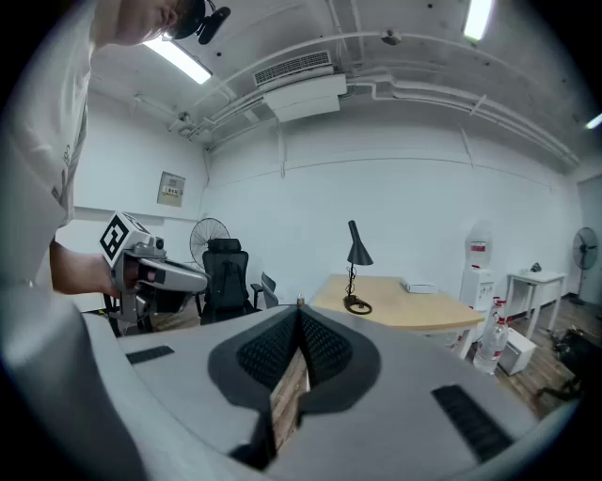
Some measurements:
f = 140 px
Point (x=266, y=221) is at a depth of 1972 mm.
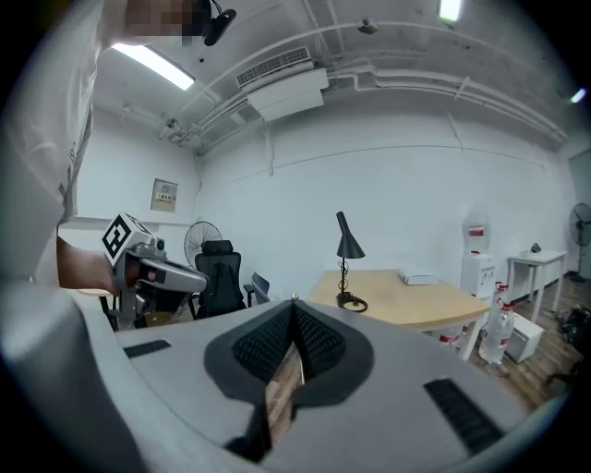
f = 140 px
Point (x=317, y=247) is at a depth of 1624 mm.
